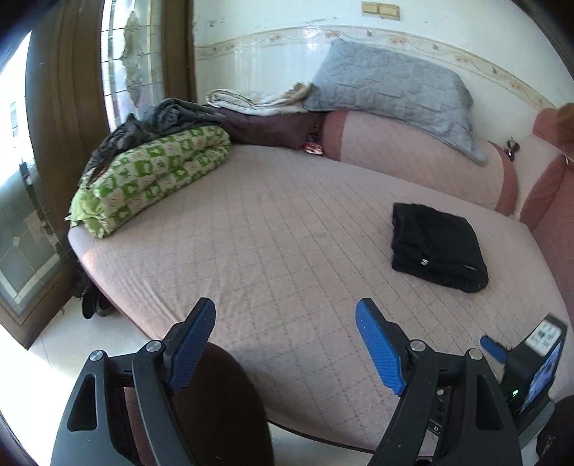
folded green patterned quilt visible - YES
grey pillow in view - YES
farther of pixel (388, 150) and pixel (447, 307) - Pixel (388, 150)
distance the pink bolster @ (423, 161) to pixel (372, 247) - 476 mm
